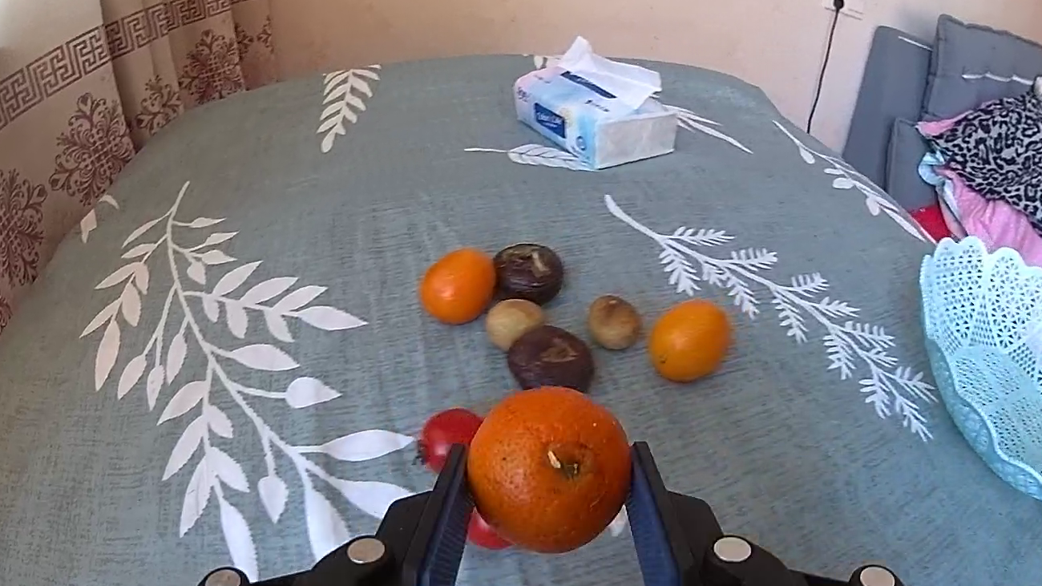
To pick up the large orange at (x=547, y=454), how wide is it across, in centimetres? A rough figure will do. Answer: I'd put it at 4 cm.
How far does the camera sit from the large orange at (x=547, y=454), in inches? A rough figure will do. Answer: Estimated at 4 in.
